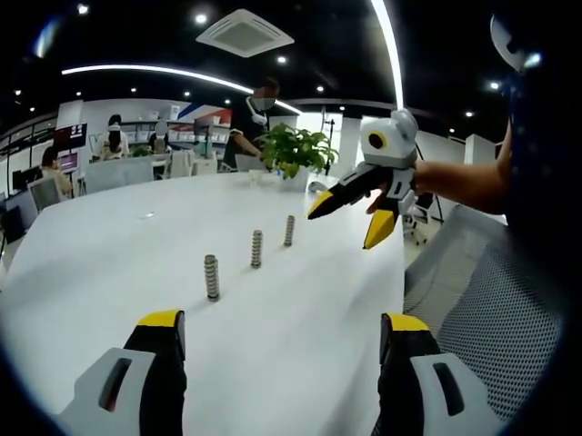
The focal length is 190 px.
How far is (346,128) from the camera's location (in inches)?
195.67

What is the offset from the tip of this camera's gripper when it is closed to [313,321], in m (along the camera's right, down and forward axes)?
(0.025, 0.048, 0.081)

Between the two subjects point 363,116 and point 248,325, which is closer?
point 248,325

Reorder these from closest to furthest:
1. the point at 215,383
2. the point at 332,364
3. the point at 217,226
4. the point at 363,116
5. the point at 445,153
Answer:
the point at 215,383
the point at 332,364
the point at 217,226
the point at 445,153
the point at 363,116

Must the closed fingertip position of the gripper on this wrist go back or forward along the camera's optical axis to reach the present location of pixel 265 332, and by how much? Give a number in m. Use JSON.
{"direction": "forward", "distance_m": 0.059}

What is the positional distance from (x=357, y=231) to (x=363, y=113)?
557.8cm

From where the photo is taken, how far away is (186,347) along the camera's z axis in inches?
5.37

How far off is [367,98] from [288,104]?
7.869ft

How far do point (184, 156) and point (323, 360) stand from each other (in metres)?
2.93

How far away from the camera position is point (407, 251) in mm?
2313

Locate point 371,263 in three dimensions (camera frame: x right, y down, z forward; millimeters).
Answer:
(157, 71, 336)

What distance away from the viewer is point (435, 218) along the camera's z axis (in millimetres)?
4010

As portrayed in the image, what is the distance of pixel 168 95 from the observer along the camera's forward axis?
348.0 cm

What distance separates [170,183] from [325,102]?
5.15m

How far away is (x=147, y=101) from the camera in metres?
3.22

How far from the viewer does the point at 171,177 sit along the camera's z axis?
232.9 centimetres

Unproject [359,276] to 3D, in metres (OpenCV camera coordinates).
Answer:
(0.116, 0.082, 0.291)

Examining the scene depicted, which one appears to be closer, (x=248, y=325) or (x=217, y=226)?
(x=248, y=325)

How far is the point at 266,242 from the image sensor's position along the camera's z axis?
1.228ft

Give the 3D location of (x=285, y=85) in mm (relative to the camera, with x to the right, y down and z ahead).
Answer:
(-54, -3605, 3989)

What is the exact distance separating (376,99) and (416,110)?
108.4 centimetres

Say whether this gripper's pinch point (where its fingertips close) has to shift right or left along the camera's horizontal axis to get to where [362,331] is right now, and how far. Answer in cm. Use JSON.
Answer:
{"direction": "right", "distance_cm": 8.0}

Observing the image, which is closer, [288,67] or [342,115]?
[288,67]

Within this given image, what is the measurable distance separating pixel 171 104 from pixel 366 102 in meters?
5.18

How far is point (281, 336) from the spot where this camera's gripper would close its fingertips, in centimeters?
7.8

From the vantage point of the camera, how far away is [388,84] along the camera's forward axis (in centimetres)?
298.2

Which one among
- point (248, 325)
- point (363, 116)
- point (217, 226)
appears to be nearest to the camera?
point (248, 325)
